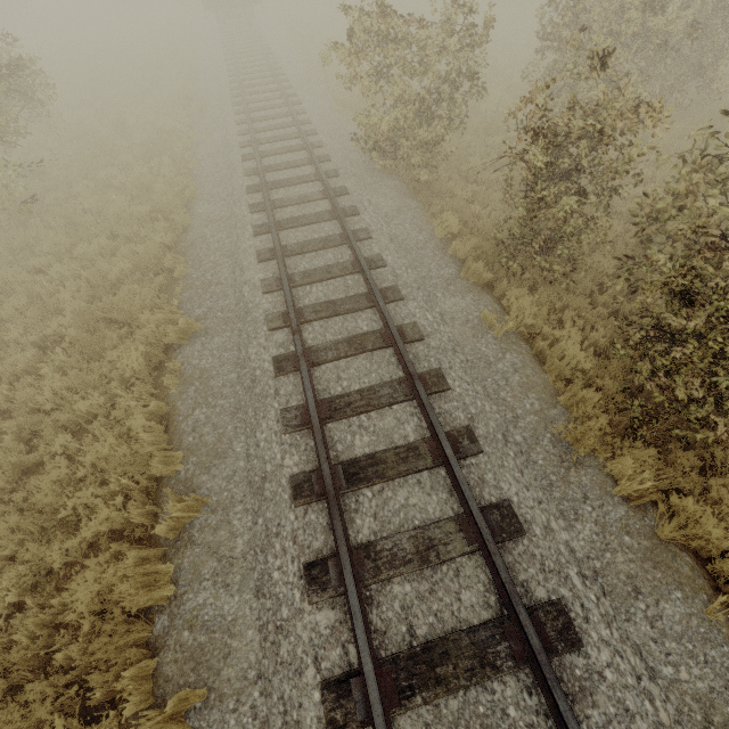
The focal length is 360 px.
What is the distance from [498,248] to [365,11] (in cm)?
604

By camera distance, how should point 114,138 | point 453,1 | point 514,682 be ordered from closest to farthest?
point 514,682 → point 453,1 → point 114,138

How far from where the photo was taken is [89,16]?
32.2 metres

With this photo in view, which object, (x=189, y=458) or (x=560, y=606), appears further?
(x=189, y=458)

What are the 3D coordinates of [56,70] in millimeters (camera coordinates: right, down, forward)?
(-16959, -16207, 20062)

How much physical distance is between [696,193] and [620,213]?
492 cm

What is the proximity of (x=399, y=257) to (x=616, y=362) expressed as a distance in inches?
169

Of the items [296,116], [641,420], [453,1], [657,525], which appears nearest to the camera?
[657,525]

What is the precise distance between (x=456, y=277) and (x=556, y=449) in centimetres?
378

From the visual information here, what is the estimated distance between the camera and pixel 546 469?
4730 millimetres

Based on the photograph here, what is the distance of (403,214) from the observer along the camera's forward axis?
8.75m

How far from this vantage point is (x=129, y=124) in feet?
47.8

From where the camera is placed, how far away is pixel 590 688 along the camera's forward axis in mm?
3312

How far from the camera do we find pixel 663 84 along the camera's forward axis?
11.2 metres

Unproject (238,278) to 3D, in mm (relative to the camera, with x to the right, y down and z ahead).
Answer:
(-2591, -1770, 7504)

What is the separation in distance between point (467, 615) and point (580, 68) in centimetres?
1254

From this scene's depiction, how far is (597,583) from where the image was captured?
3.91 metres

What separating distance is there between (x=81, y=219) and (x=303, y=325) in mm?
7761

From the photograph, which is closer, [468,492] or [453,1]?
[468,492]

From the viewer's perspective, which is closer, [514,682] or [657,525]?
[514,682]

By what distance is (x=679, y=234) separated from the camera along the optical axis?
184 inches

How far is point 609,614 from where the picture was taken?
12.2ft
